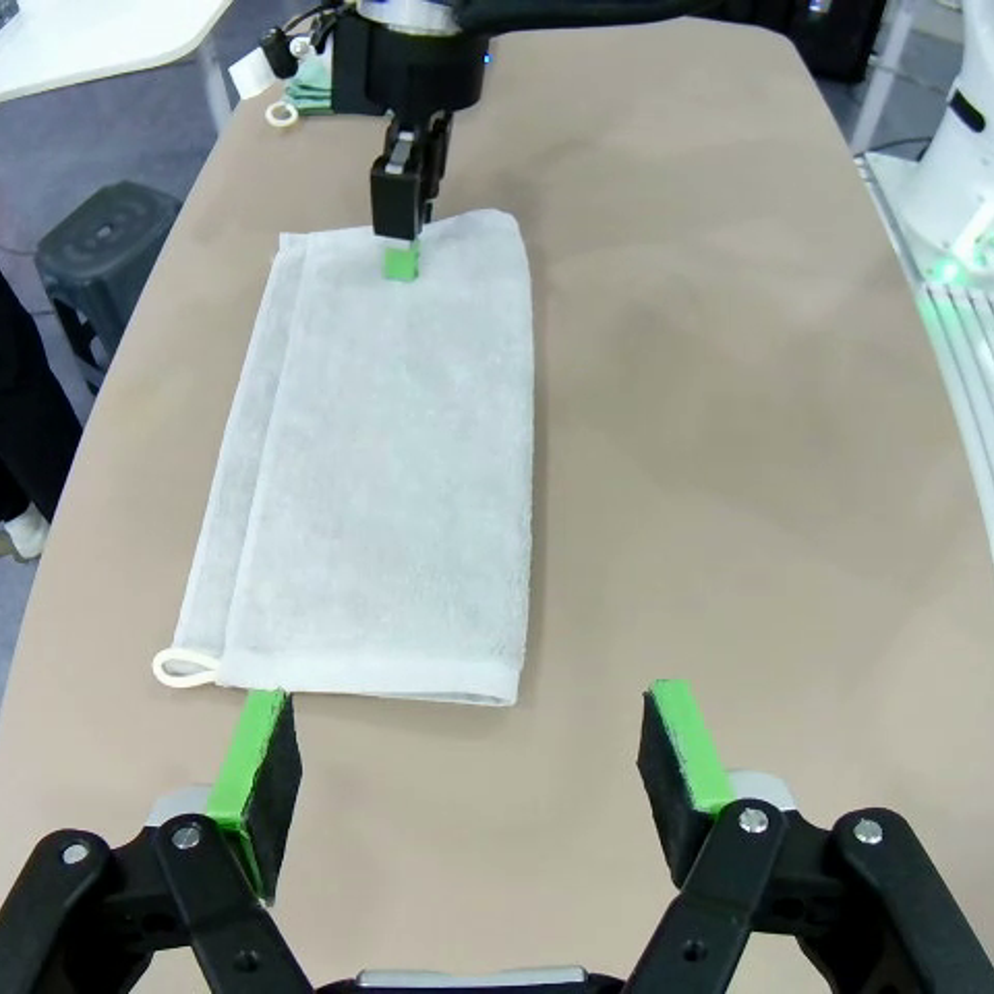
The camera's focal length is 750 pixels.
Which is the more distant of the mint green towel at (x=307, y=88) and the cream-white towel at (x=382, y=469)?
mint green towel
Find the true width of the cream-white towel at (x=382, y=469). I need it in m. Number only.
0.190
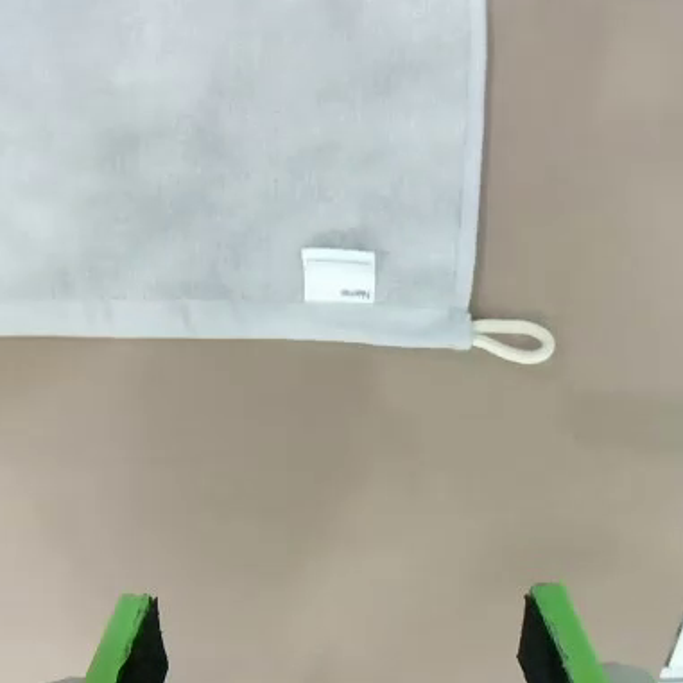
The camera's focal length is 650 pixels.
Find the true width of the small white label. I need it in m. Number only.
0.031
